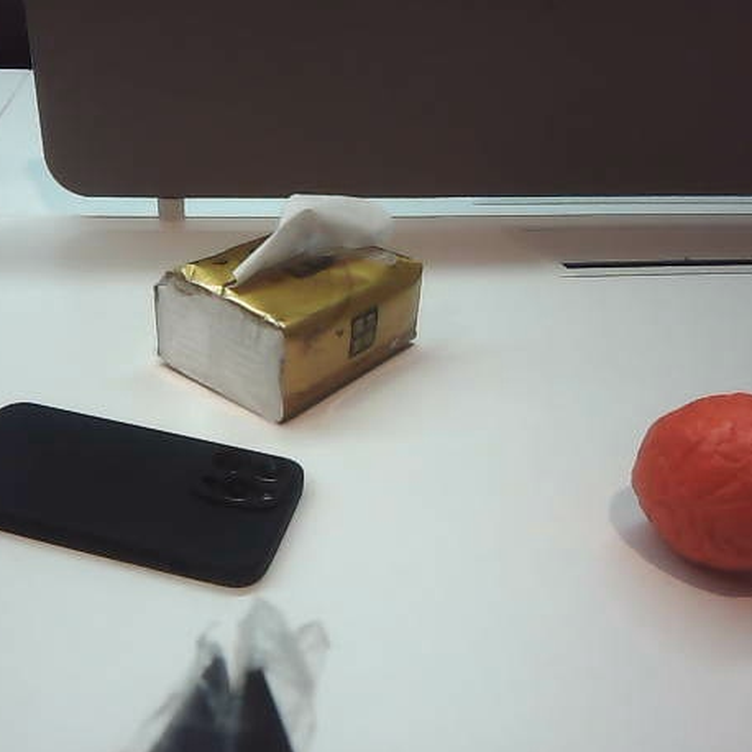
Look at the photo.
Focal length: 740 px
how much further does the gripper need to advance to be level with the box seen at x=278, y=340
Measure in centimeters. 27.4 centimeters
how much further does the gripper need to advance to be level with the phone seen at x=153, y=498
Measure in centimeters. 19.8 centimeters
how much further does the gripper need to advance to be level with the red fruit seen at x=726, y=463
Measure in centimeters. 17.6 centimeters
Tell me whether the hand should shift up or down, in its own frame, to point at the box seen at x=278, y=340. Down
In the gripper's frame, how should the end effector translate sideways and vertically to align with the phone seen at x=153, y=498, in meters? Left: 0.059 meters and down: 0.119 meters
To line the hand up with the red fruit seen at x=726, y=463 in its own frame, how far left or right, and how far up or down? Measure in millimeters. Right: 170 millimeters and down: 84 millimeters
